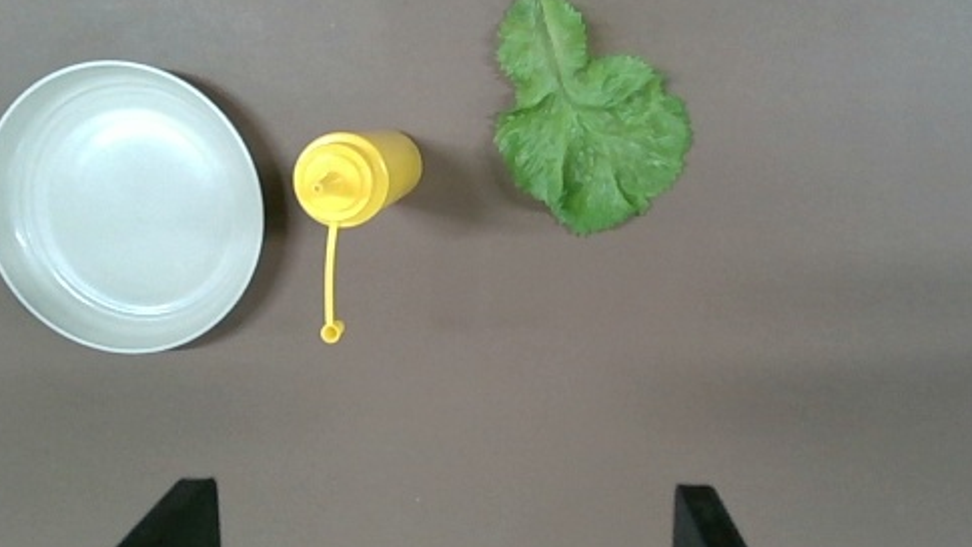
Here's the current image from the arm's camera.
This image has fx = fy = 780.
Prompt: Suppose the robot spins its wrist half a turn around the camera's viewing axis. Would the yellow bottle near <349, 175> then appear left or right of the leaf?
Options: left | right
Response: right

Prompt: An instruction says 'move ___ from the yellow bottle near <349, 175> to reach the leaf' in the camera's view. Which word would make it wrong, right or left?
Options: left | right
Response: left

